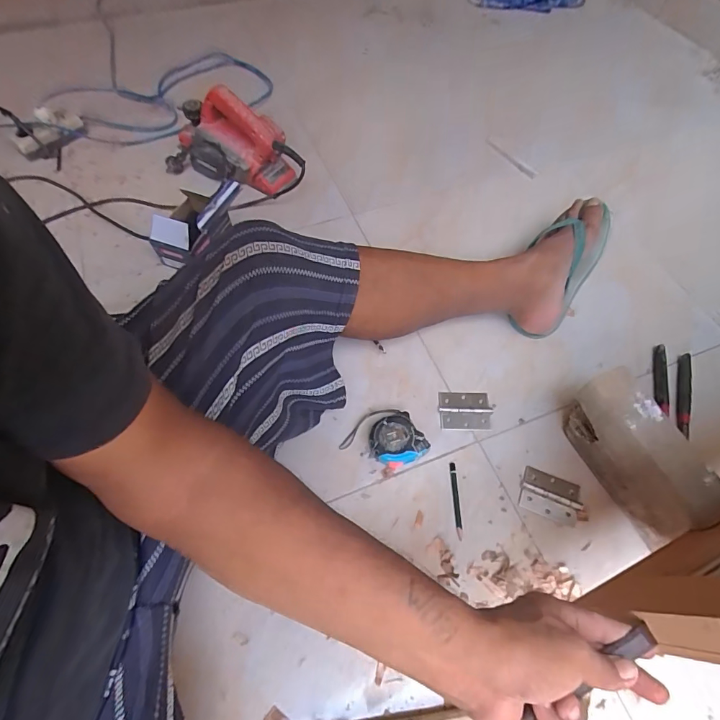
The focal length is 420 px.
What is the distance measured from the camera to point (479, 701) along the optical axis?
11.22 inches

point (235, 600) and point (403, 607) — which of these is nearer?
point (403, 607)

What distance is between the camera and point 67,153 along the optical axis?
3.058ft

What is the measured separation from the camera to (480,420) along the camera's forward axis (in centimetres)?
62.7

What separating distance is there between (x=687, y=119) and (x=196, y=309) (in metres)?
1.298

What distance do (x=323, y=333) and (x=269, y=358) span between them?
10.2 cm

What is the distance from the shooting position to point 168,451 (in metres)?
0.289

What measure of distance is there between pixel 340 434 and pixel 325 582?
0.313m

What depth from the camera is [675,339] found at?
70.4 centimetres

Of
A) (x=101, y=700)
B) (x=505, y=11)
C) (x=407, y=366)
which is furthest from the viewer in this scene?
(x=505, y=11)

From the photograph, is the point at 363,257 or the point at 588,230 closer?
the point at 363,257

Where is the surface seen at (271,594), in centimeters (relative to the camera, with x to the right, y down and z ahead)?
(-6.4, 16.9, 30.7)

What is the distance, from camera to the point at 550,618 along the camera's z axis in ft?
1.007

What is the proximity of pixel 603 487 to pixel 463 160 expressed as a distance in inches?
42.76

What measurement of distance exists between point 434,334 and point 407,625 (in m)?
0.470

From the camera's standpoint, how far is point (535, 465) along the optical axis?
599mm

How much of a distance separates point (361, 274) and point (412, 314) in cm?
10.2

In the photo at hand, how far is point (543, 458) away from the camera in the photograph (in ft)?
1.976

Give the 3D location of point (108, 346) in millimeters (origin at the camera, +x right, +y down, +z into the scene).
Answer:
(-152, -8, 257)

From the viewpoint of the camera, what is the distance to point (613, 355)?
68.5 cm

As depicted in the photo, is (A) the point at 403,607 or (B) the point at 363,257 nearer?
(A) the point at 403,607

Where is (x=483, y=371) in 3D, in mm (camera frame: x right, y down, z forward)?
(195, 18, 672)

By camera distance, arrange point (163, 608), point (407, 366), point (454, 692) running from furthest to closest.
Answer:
point (407, 366) > point (163, 608) > point (454, 692)
